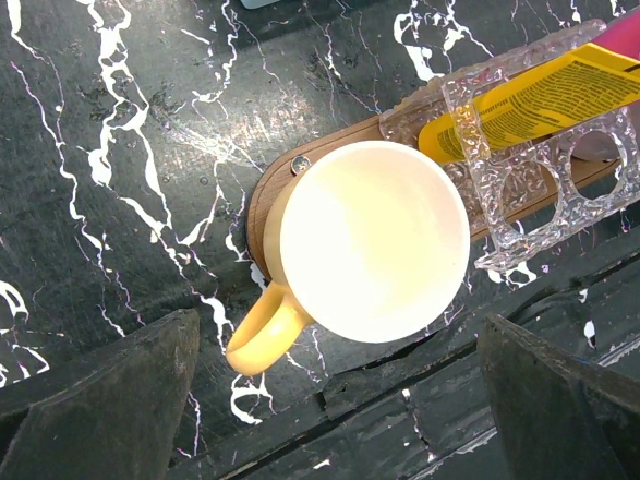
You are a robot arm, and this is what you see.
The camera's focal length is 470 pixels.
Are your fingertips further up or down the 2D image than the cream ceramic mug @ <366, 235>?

Down.

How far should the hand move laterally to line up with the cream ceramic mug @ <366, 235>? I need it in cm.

Right 1.2 centimetres.

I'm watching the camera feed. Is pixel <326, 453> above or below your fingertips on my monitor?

Below.

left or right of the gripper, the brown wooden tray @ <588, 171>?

Right.

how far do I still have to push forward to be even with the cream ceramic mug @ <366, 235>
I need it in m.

Around 0.052 metres.

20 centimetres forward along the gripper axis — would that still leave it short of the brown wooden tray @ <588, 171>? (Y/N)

N.

